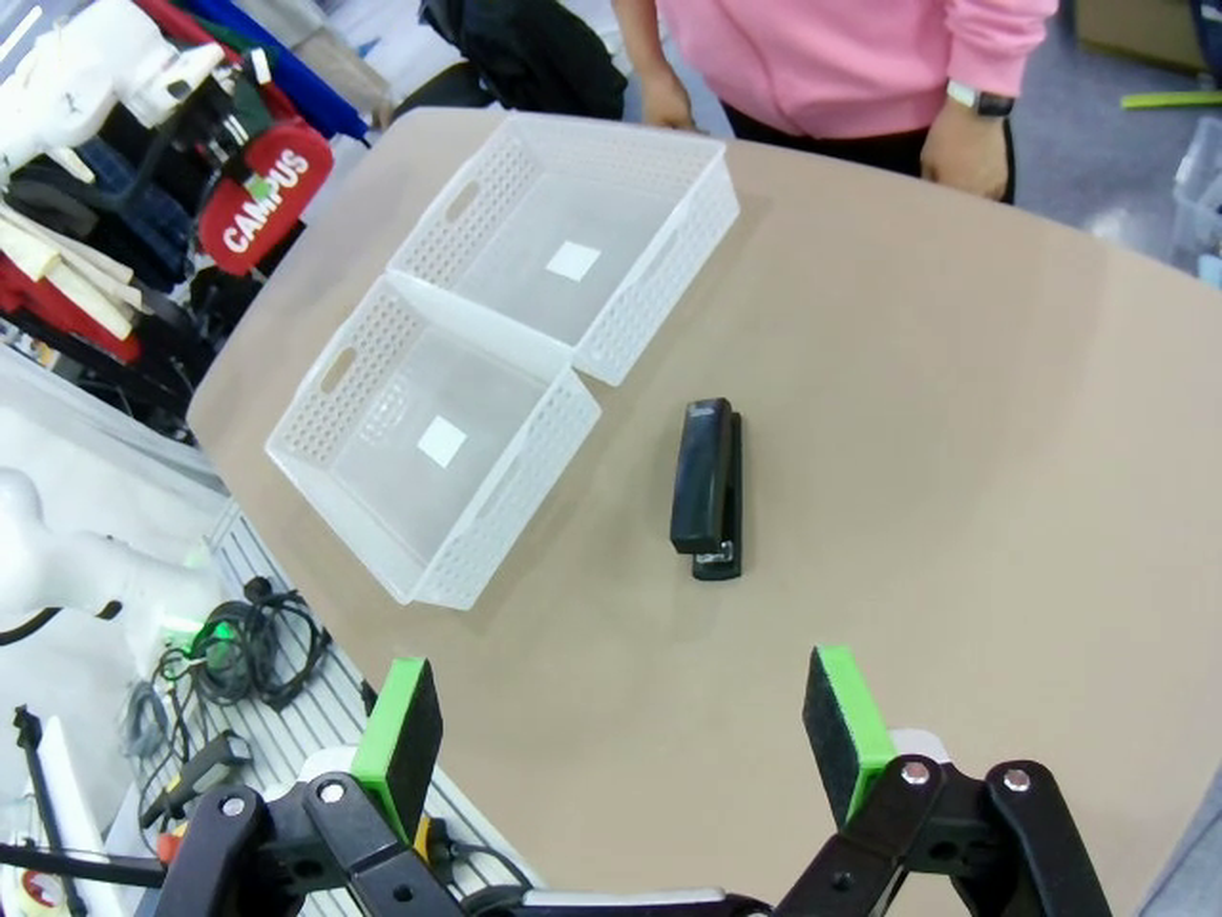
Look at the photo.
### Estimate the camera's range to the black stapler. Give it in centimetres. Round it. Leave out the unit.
41

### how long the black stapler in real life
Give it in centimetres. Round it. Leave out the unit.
12

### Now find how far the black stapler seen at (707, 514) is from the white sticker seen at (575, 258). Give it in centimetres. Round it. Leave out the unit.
33

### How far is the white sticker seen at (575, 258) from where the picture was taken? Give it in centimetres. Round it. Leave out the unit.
63

